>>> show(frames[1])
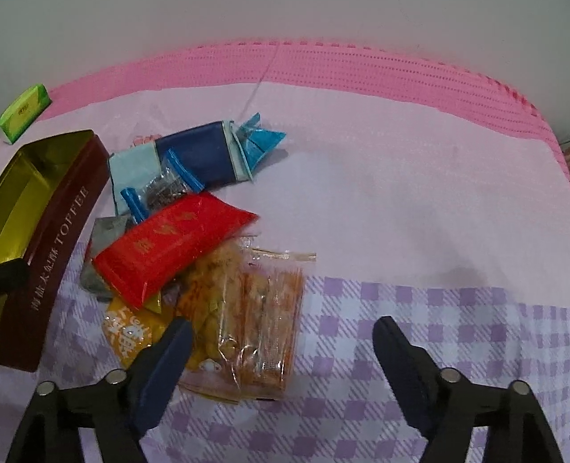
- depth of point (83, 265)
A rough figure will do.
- 159mm.
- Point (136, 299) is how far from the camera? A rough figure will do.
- 129mm.
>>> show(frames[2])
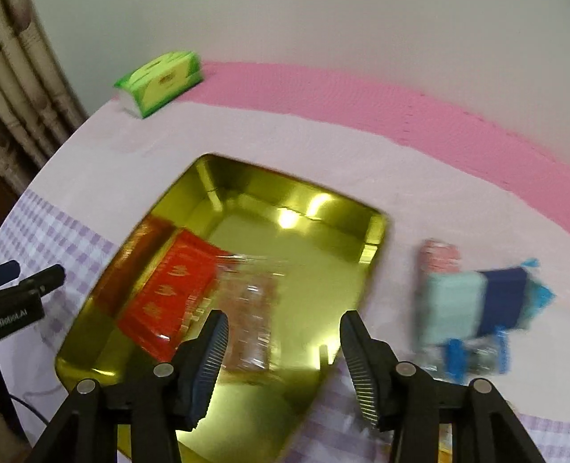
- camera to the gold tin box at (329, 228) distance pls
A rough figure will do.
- 240mm.
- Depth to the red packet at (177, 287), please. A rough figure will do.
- 209mm.
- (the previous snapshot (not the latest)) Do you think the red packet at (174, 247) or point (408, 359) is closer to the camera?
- Point (408, 359).
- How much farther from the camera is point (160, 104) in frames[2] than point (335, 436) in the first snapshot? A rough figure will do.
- 265mm.
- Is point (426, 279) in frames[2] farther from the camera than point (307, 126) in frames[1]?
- No.
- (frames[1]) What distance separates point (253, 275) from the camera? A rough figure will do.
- 154mm.
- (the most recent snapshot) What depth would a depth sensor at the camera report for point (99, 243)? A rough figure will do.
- 254mm.
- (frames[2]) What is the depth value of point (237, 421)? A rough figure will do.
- 161mm.
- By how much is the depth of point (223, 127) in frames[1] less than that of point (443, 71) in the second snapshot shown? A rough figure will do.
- 98mm.
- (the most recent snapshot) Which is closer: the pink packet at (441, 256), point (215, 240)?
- The pink packet at (441, 256).
